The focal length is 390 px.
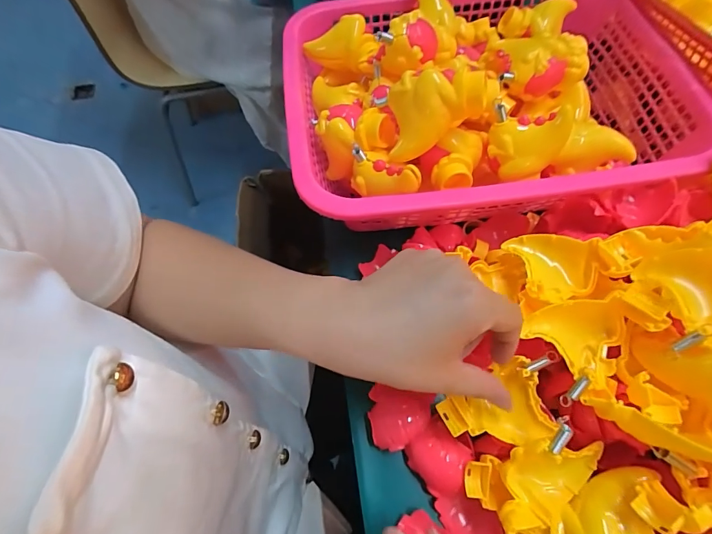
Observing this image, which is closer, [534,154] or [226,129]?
[534,154]

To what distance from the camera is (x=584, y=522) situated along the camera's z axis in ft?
0.735

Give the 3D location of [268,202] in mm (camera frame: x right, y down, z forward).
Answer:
(-216, -160, 952)

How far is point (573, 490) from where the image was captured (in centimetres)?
23.7

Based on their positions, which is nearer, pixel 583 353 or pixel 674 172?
pixel 583 353

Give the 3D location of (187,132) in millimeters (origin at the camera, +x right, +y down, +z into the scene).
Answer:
(-657, -521, 1499)

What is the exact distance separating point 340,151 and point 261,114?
0.740 meters

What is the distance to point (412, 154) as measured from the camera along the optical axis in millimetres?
288

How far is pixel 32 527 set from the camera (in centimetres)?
13.0

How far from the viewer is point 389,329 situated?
0.211m

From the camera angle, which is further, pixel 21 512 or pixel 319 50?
pixel 319 50

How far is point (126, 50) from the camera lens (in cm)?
95.2

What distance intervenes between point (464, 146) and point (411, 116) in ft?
0.174

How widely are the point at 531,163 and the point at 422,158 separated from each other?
8.2cm

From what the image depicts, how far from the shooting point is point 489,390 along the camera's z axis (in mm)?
233

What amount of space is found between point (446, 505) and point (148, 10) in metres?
1.059

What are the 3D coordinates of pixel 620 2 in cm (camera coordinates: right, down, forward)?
(26.1, -26.0, 38.0)

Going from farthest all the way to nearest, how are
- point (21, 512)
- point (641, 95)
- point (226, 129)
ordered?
point (226, 129), point (641, 95), point (21, 512)

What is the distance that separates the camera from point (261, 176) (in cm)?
89.3

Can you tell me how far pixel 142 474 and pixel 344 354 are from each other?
109mm

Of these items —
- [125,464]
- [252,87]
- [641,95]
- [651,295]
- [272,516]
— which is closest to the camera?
[125,464]

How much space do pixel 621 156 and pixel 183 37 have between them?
0.932 m

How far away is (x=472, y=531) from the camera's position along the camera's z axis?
260mm
